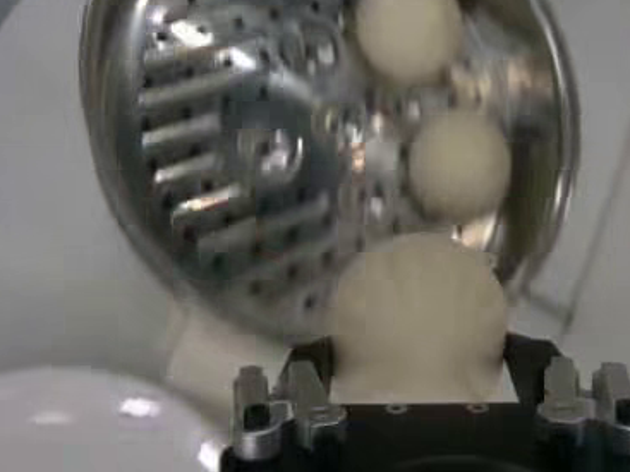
Of the held bun seen at (416, 313) and pixel (78, 455), which is a longer way from the camera?
(a) pixel (78, 455)
(b) the held bun seen at (416, 313)
(a)
Do you think pixel (74, 21) or pixel (498, 45) is closer to the camera?
(a) pixel (74, 21)
(b) pixel (498, 45)
(b)
I'd like the distance from the camera to pixel (153, 311).
(a) 489 mm
(b) 1967 mm
(c) 3947 mm
(d) 981 mm
(a)
How far back from the lens is pixel (541, 148)?
(a) 374 mm
(b) 745 mm
(a)
